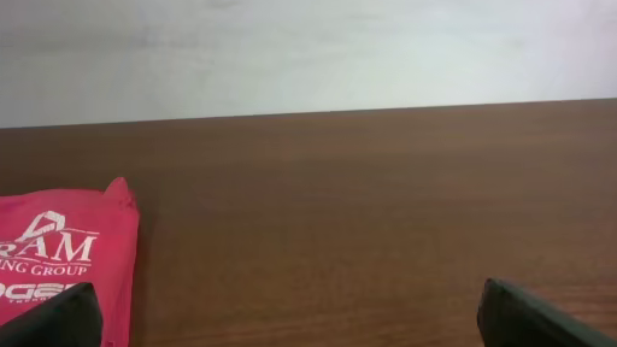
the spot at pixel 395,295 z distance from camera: 31.6cm.
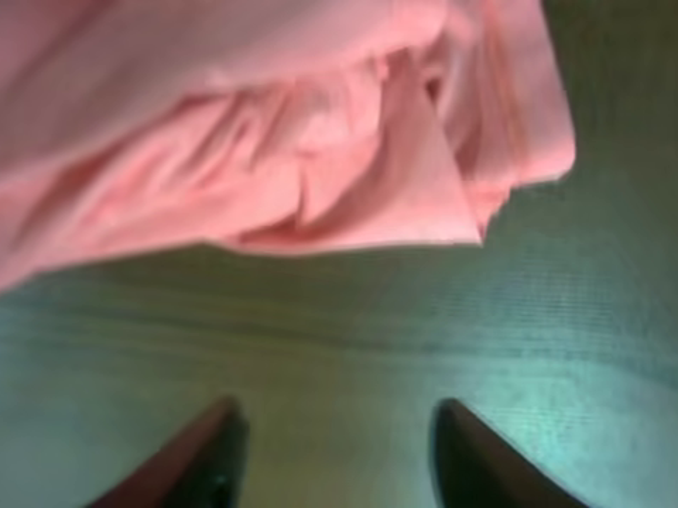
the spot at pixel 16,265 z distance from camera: 18.5cm.
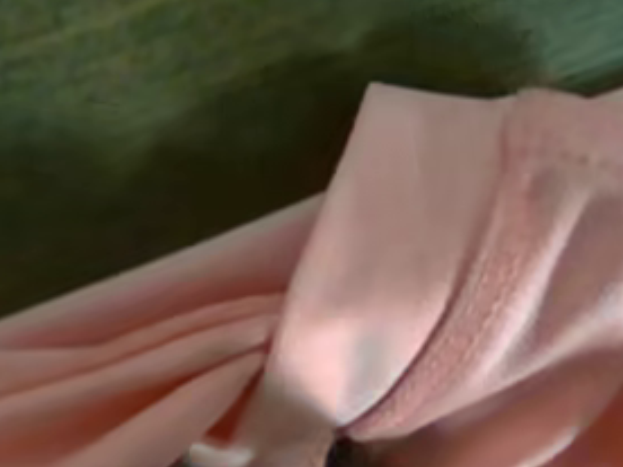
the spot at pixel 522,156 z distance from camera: 8.3cm.
